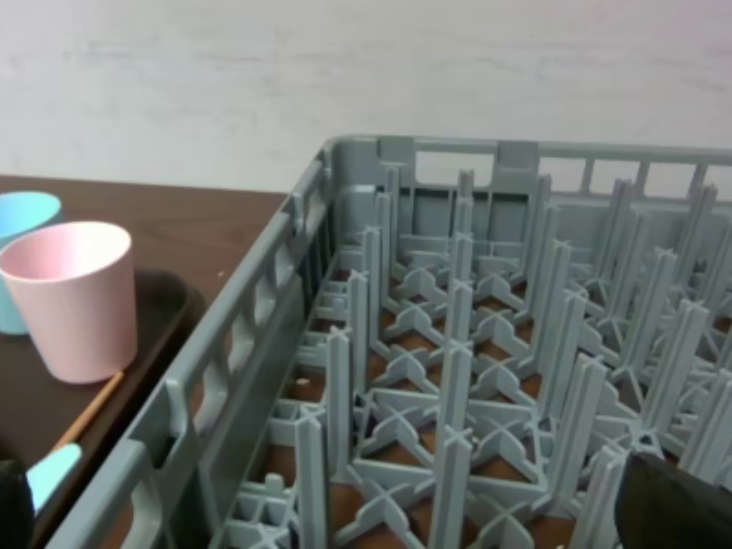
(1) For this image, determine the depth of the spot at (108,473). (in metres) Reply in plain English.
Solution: From the viewpoint of this photo, the spot at (108,473) is 0.181 metres away.
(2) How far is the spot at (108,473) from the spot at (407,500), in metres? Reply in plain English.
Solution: The 3D distance between the spot at (108,473) and the spot at (407,500) comes to 0.147 metres.
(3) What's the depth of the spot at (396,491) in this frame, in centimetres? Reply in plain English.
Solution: Seen from the camera, the spot at (396,491) lies at a depth of 27.3 centimetres.
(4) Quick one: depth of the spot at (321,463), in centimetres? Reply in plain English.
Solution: The estimated depth of the spot at (321,463) from the camera is 22.5 centimetres.
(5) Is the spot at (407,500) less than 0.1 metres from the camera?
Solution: No.
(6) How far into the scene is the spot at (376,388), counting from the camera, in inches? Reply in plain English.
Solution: The camera sees the spot at (376,388) at a depth of 13.6 inches.
